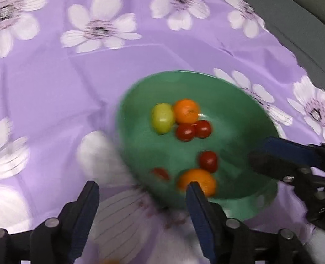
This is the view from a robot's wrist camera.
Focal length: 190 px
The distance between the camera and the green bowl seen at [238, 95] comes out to 275 millimeters.
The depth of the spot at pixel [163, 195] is 167 millimeters.
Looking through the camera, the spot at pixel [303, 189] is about 94 millimeters away.
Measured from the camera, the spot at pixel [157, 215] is 176 millimeters away.
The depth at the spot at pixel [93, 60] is 391 millimeters.
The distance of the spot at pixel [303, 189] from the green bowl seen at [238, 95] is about 204 millimeters.
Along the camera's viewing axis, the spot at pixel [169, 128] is 283 millimeters out.
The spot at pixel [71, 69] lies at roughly 350 millimeters from the camera.
